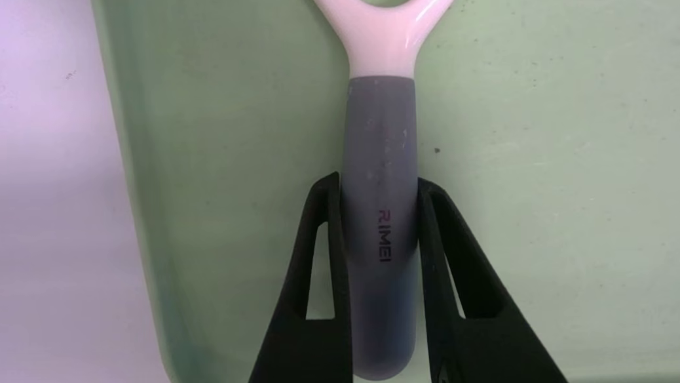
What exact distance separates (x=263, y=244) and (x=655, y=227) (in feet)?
0.37

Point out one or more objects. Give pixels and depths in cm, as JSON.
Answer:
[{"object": "white Y-shaped peeler", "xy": [382, 122], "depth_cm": 9.9}, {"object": "green tray", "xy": [578, 162], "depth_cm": 11.5}]

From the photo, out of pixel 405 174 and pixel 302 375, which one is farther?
pixel 405 174

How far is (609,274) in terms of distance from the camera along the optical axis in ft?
0.40

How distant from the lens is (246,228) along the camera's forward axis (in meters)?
0.12

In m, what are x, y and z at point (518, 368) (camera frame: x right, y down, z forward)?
(0.028, 0.028, 0.065)

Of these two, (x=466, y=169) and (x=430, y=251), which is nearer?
(x=430, y=251)

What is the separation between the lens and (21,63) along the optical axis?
0.12m

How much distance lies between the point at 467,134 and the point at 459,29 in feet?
0.09

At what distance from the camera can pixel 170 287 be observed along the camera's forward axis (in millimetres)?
129

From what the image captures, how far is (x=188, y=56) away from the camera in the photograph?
11.6 centimetres

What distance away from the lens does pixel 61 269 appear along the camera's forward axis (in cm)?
13.3

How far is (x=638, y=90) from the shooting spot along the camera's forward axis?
11.1 centimetres

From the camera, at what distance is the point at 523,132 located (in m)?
0.11

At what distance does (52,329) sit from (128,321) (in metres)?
0.03

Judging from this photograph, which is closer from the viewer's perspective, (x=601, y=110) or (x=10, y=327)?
(x=601, y=110)

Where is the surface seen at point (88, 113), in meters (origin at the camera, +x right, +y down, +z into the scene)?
(-0.073, -0.023, 0.123)
